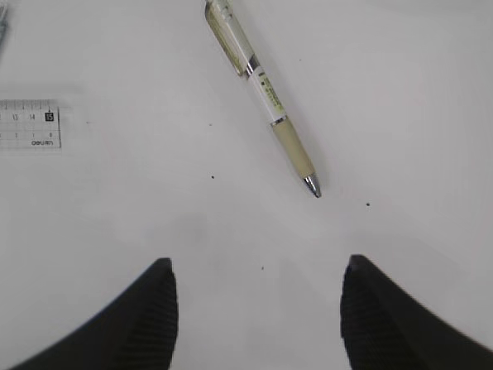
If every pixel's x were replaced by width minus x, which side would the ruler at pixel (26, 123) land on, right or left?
Right.
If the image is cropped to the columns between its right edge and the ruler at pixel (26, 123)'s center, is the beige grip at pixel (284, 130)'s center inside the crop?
Yes.
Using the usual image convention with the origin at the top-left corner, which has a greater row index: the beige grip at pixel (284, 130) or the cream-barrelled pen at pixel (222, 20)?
The beige grip.
